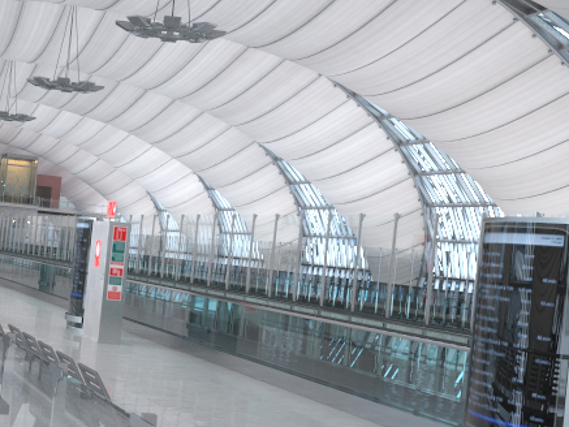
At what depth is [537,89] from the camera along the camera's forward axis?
51326mm

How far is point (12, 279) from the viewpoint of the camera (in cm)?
3155

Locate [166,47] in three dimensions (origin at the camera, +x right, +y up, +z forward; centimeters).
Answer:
(-661, 926, 6431)

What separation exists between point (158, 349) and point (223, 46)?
48.7 meters

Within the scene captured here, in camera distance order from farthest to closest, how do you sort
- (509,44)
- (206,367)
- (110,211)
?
(509,44)
(110,211)
(206,367)

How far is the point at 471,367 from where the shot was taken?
786 cm

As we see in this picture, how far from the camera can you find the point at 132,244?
85.5 feet

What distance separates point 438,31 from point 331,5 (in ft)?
15.2

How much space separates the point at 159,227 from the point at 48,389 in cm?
2069

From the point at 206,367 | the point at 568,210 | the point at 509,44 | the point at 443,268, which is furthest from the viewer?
the point at 568,210

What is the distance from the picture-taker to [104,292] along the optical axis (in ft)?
55.6

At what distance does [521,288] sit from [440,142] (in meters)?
50.4

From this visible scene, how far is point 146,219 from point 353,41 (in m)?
27.2

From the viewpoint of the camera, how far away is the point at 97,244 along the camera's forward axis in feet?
57.4

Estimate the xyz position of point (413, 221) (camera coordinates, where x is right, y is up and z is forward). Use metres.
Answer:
(1.55, -0.11, 14.39)

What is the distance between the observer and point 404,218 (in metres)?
14.6

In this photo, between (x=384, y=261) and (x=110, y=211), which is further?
(x=110, y=211)

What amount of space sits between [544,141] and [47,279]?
31797 mm

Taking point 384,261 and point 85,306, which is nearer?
point 384,261

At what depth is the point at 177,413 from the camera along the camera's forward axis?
1039 centimetres

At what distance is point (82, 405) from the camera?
3.18m

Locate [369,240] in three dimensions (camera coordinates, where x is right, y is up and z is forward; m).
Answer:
(1.09, -0.35, 15.40)
